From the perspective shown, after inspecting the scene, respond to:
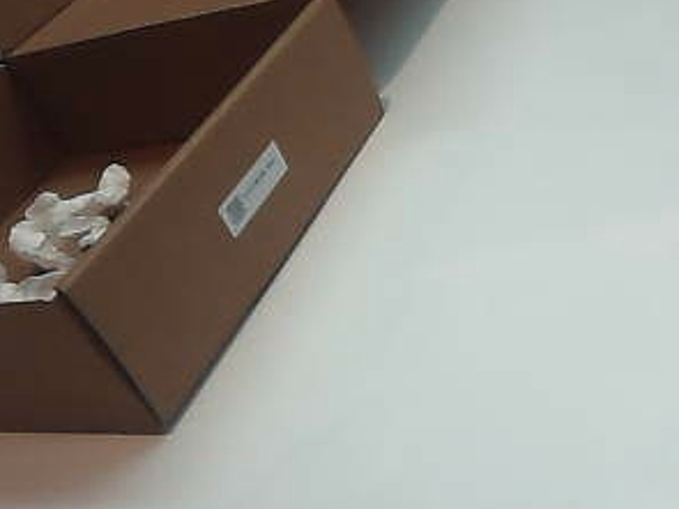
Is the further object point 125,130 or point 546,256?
point 125,130

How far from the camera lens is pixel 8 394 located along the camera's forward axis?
1.208 feet

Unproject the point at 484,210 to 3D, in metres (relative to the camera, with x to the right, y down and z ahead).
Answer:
(0.051, -0.016, 0.370)

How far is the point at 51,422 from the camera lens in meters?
0.371

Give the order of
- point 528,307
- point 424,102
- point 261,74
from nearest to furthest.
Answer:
point 528,307, point 261,74, point 424,102

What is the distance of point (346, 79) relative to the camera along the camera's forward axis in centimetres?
44.1

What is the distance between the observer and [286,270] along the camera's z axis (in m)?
0.397

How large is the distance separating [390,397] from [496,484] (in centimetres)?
5.5

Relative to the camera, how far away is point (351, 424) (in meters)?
0.315

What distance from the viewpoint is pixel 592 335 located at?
0.296 meters

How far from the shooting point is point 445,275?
35.2 cm

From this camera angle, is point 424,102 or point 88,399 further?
point 424,102

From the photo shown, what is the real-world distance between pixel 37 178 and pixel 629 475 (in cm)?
39.5

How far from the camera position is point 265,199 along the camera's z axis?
1.288ft

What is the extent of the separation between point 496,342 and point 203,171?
0.120 metres

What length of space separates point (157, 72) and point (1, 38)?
0.316 ft

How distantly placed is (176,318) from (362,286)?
0.063m

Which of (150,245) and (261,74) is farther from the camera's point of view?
(261,74)

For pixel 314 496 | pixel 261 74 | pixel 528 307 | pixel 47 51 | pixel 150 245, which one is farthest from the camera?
pixel 47 51

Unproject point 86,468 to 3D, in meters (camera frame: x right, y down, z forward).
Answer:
(-0.081, 0.070, 0.356)

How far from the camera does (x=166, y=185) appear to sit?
352 millimetres

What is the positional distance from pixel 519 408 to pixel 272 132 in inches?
6.29

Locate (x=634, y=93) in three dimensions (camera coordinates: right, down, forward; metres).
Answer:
(0.111, -0.061, 0.387)
